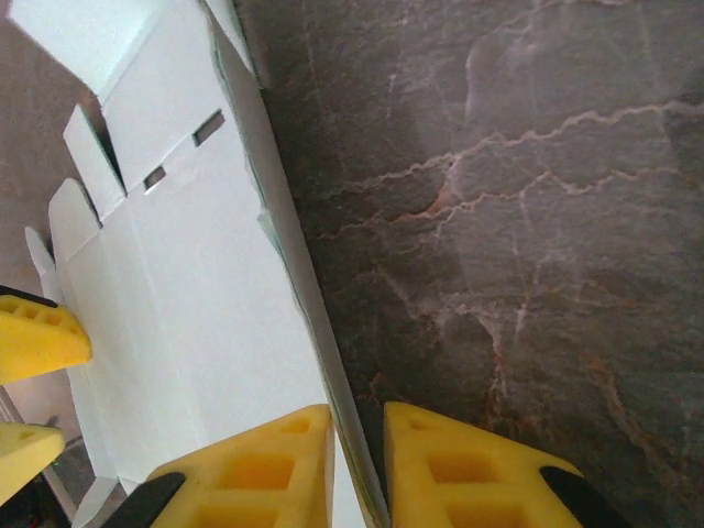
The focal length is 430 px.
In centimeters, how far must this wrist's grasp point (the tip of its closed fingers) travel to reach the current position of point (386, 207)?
4.8

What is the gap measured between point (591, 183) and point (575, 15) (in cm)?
2.6

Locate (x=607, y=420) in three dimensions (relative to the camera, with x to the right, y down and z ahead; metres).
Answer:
(0.045, 0.029, 0.076)

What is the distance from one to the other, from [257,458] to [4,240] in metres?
0.421

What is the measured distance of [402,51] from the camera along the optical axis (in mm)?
88

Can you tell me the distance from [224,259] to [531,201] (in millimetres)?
102

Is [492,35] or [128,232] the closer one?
[492,35]

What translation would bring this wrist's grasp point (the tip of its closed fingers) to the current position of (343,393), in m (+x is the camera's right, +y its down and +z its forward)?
(-0.004, 0.000, 0.019)

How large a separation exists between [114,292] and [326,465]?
186 millimetres

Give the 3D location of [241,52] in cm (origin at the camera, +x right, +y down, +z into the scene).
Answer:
(-3.2, -5.8, 11.9)

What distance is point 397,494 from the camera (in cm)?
6.9

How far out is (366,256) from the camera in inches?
4.14

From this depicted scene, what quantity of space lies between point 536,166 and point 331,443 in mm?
65

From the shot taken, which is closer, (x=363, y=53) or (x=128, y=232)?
(x=363, y=53)

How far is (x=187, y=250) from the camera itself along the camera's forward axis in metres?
0.160

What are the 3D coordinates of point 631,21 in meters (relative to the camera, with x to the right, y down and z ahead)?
(0.041, -0.035, 0.063)

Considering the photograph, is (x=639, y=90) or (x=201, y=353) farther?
(x=201, y=353)

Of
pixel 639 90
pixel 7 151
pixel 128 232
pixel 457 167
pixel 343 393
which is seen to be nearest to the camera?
pixel 639 90

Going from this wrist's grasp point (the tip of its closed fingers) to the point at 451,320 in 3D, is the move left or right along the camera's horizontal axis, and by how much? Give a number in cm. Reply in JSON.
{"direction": "right", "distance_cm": 2.0}

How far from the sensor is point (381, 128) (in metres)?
0.095

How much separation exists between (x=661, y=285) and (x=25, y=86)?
1.064ft

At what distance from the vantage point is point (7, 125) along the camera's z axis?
29.6cm

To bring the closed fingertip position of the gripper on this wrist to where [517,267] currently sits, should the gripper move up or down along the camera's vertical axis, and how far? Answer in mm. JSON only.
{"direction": "up", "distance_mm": 34}

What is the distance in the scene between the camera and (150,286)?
0.618 ft

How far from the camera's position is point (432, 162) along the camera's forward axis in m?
0.089

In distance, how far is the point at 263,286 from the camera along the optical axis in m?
0.133

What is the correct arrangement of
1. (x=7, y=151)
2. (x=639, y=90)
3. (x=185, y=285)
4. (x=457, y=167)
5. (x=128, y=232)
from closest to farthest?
(x=639, y=90) < (x=457, y=167) < (x=185, y=285) < (x=128, y=232) < (x=7, y=151)
